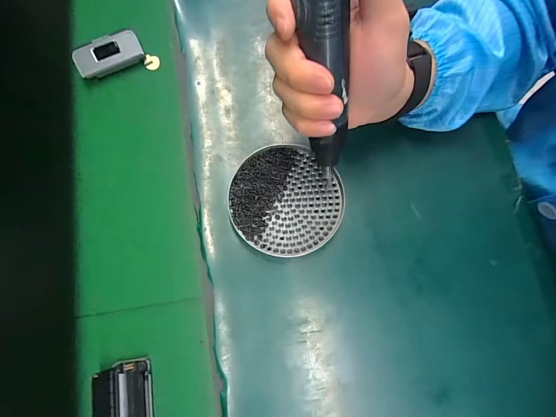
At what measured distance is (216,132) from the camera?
35.2cm

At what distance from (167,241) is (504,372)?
0.389m

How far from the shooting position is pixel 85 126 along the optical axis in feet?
1.187

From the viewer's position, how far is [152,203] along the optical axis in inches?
16.01

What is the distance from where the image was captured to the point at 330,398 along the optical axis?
0.294 metres

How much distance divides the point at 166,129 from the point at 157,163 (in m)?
0.044

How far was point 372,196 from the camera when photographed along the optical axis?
340 mm

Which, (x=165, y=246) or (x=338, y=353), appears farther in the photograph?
(x=165, y=246)

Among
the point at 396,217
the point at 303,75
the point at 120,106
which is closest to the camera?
the point at 303,75

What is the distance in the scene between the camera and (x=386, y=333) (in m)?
0.308

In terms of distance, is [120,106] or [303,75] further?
[120,106]

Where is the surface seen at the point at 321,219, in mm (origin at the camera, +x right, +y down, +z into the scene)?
(44, 11, 322)

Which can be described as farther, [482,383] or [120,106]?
[120,106]

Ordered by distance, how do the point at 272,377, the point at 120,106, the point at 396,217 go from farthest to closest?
1. the point at 120,106
2. the point at 396,217
3. the point at 272,377

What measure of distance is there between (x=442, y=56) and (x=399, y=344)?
26.3cm

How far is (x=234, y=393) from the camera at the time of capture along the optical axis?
0.293 metres

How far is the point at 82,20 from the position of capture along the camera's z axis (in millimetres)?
476

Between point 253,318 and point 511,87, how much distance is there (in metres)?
0.353

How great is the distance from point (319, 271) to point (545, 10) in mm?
319

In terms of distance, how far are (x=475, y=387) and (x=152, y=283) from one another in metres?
0.356

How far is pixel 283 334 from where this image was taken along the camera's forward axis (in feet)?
1.005

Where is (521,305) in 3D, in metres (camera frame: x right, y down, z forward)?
(0.240, 0.096, 0.316)

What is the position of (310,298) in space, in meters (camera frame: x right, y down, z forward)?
(0.032, 0.089, 0.315)
